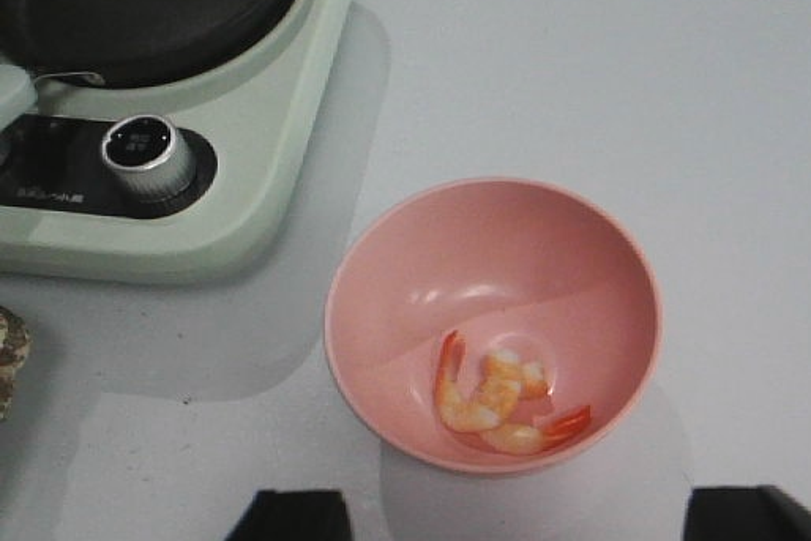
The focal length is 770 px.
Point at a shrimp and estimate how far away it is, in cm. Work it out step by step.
Location: (510, 437)
Edges: (490, 444), (587, 423)
Apparent size = sqrt((587 - 490)**2 + (444 - 423)**2) = 99 px
Real size ~ 4.1 cm
Depth = focal length * real size / apparent size = 770 * 4.1 / 99 = 31.9 cm
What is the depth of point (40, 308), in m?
0.380
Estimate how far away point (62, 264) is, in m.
0.341
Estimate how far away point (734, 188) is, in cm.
40.7
